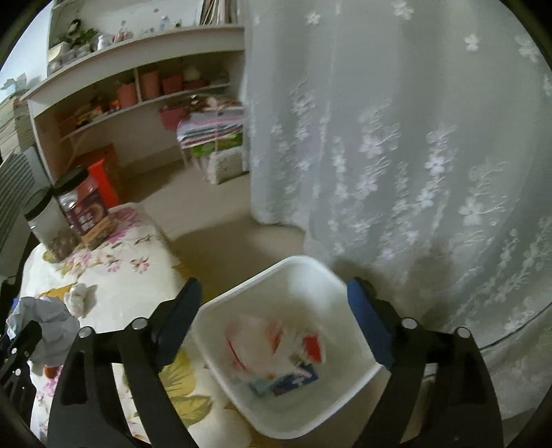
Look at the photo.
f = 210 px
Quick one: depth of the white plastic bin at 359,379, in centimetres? 19.9 centimetres
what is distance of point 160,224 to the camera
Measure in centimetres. 79.1 centimetres
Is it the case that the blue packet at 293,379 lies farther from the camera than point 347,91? yes
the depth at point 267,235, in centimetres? 73.0 centimetres
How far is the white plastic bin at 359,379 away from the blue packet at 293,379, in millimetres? 228 millimetres
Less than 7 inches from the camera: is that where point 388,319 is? yes
